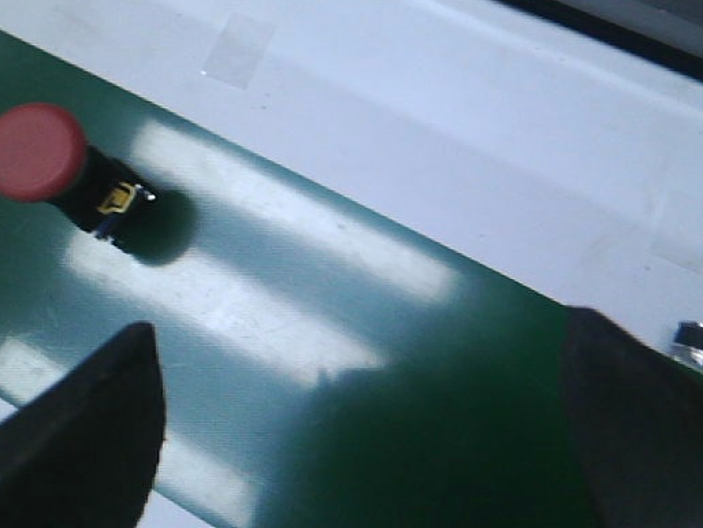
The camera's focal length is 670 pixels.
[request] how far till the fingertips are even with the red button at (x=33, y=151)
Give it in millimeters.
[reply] The red button at (x=33, y=151) is 107 millimeters ahead.
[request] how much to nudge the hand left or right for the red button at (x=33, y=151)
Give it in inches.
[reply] Looks like 4.2 inches left.
